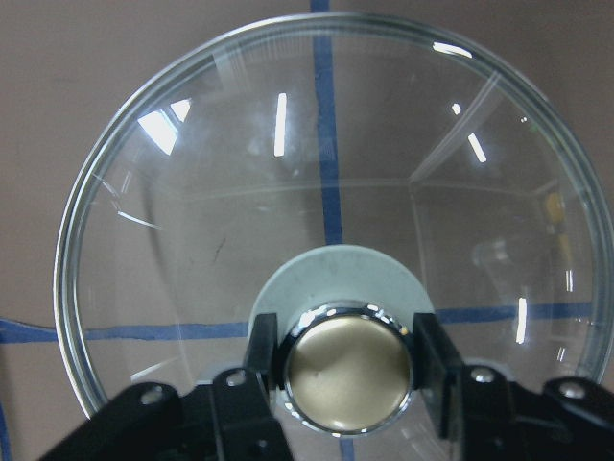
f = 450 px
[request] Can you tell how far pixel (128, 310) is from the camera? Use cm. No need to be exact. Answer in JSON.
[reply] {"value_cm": 29}
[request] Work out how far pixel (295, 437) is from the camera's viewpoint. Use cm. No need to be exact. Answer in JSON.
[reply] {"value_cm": 31}
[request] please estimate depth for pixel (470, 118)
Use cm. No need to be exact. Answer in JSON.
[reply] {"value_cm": 26}
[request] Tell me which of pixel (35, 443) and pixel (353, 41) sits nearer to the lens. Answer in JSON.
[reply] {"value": "pixel (353, 41)"}
